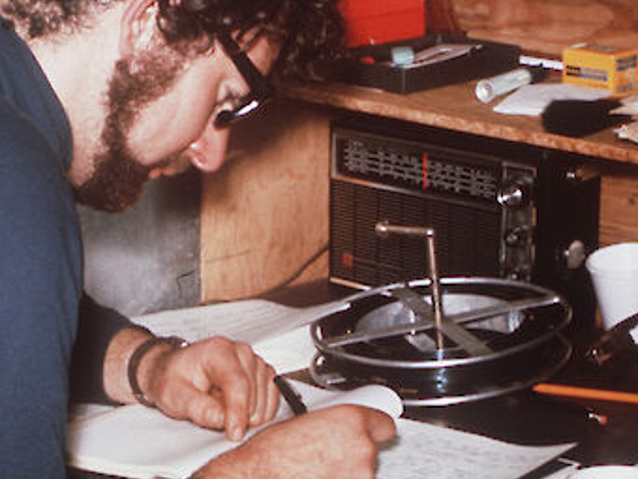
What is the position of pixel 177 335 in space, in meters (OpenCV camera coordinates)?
(-0.20, 0.13, 2.02)

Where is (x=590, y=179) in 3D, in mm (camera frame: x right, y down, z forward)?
(388, -86, 2106)

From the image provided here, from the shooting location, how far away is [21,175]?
3.77ft

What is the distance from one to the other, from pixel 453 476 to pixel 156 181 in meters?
0.87

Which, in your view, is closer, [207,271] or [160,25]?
[160,25]

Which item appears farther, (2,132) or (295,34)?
(295,34)

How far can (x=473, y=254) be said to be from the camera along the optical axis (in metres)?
2.10

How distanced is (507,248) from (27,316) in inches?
41.9

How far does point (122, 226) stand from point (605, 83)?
75 centimetres

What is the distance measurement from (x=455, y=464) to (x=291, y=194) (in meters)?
0.93

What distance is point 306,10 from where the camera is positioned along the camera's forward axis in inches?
64.0

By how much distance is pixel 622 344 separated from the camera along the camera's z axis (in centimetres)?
189

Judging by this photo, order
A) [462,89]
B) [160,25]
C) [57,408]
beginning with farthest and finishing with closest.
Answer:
[462,89]
[160,25]
[57,408]

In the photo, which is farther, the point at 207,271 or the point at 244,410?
the point at 207,271

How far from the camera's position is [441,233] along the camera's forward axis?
7.01 ft

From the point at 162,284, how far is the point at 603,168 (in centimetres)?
70

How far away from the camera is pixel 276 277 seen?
2.44m

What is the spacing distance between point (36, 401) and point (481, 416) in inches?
29.7

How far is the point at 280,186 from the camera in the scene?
2.40m

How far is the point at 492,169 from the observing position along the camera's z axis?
2.05 meters

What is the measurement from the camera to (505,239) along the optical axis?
6.72ft

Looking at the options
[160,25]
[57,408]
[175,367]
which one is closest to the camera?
[57,408]

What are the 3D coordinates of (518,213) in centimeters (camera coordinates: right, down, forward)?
(28, -4, 203)
